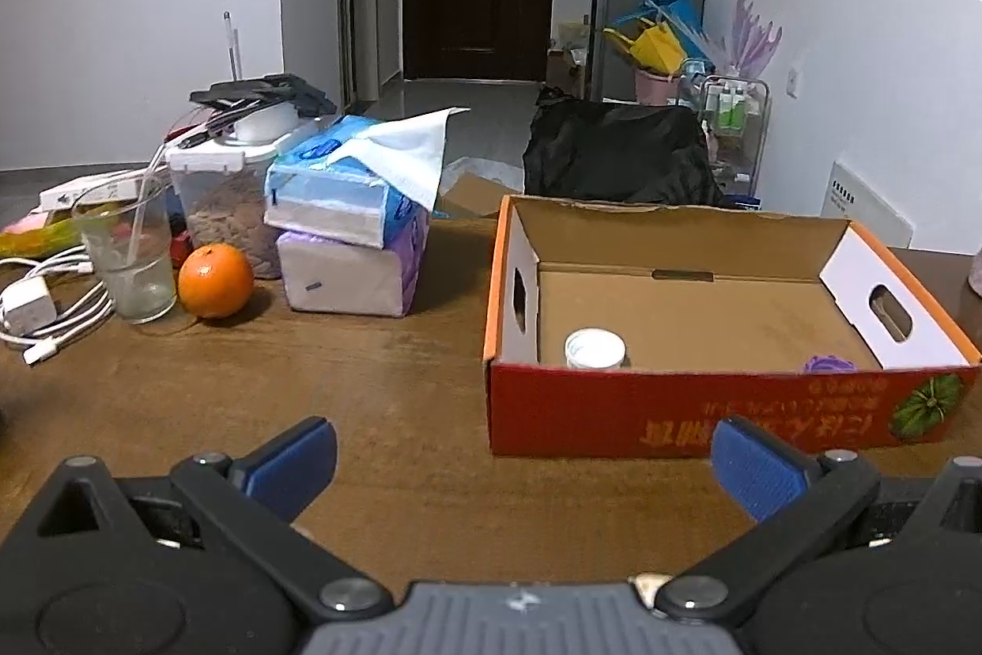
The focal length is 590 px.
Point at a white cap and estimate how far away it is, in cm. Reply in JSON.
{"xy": [594, 349], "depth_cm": 40.0}
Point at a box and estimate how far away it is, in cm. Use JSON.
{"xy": [727, 334], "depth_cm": 45.2}
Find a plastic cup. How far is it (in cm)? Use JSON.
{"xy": [126, 255], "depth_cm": 39.9}
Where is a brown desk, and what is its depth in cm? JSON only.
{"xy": [370, 381], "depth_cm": 38.5}
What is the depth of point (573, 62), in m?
3.797
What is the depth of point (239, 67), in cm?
238.8
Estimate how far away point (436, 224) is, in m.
0.594
